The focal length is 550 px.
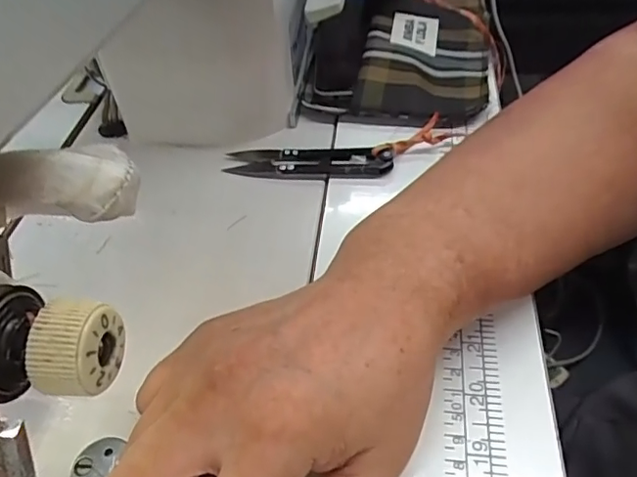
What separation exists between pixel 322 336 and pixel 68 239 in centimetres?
18.4

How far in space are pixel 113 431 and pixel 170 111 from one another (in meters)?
0.198

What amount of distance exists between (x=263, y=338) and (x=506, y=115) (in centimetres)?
18.5

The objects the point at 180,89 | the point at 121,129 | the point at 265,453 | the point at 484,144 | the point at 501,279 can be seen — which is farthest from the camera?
the point at 121,129

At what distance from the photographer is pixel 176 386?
192mm

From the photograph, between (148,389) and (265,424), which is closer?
(265,424)

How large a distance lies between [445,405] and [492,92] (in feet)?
0.738

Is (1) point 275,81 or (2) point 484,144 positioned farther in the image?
(1) point 275,81

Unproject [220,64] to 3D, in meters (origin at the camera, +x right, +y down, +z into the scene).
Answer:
(-0.058, -0.104, 0.325)

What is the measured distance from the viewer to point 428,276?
210mm

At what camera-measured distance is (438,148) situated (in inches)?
13.27

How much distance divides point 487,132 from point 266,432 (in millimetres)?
195

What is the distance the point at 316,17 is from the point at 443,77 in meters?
0.102

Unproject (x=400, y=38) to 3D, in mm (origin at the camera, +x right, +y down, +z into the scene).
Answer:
(61, -148, 404)

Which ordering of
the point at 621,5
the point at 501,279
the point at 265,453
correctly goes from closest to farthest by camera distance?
the point at 265,453
the point at 501,279
the point at 621,5

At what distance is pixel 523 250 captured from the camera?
0.752ft

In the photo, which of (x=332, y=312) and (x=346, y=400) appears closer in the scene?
(x=346, y=400)

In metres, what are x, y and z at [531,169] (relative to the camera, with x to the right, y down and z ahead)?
(0.096, -0.031, 0.246)

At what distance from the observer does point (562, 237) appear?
23.8cm

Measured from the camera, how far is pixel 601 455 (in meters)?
0.371

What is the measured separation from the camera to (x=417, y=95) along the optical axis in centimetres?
36.6

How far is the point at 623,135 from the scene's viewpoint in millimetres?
260

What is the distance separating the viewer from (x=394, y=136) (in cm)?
35.4
